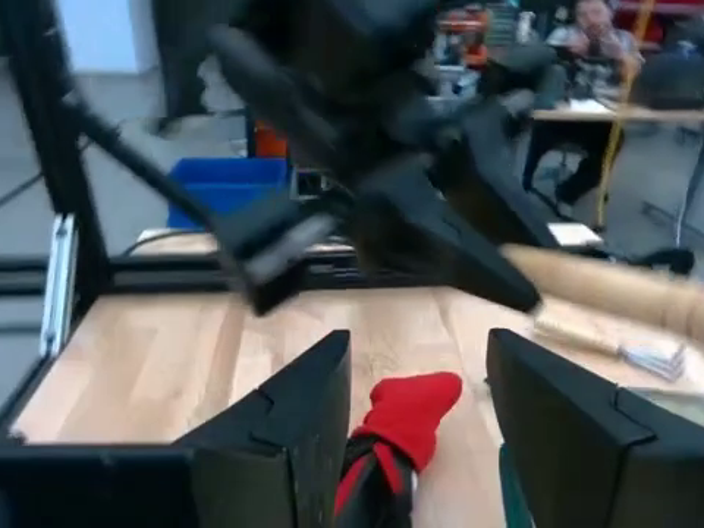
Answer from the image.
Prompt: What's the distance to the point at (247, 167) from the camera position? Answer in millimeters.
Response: ~2407 mm.

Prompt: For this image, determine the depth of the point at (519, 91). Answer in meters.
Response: ~0.229 m.

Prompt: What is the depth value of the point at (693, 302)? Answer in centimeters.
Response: ~12.3 cm.

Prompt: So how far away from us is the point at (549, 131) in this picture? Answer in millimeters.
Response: ~2368 mm.

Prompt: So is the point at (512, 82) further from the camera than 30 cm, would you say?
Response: No.

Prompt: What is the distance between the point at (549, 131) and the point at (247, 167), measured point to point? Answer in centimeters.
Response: ~153.3 cm.

